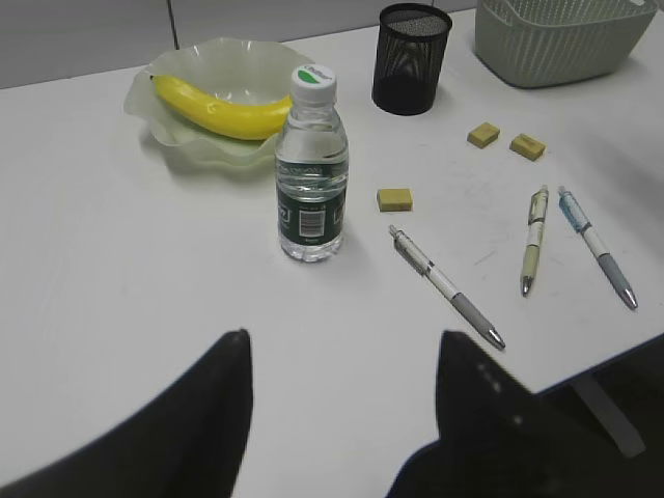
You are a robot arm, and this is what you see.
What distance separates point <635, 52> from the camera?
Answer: The depth is 0.756m.
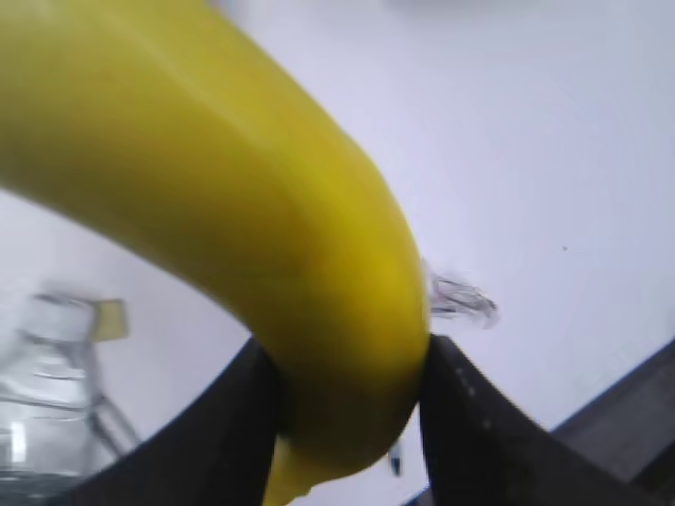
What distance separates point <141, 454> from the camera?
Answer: The depth is 0.073m.
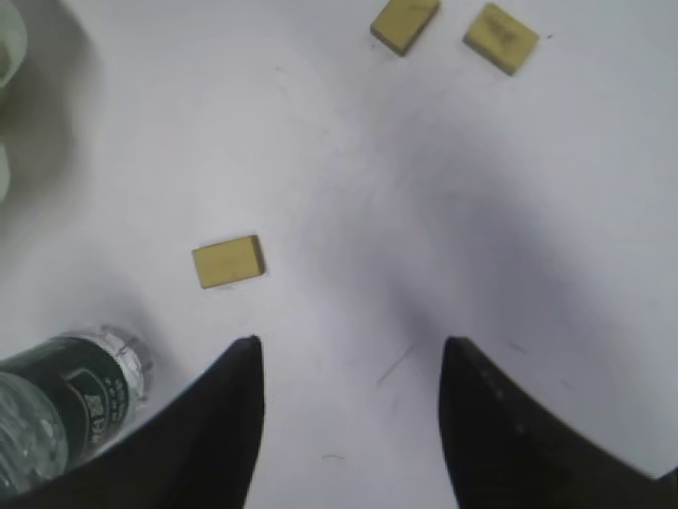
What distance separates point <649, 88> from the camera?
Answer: The depth is 0.269m.
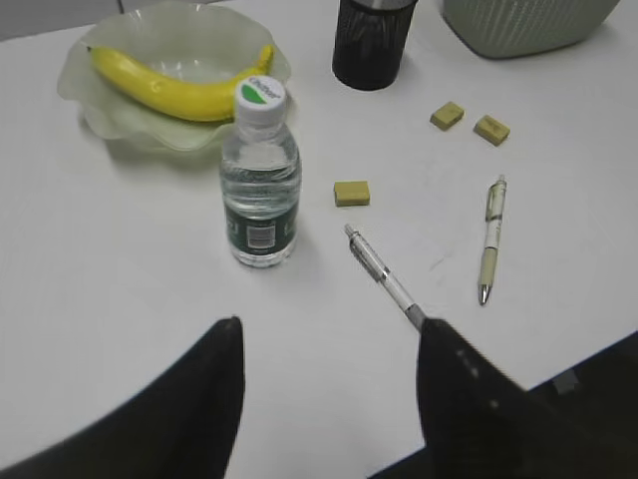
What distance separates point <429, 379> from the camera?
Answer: The depth is 0.107m.
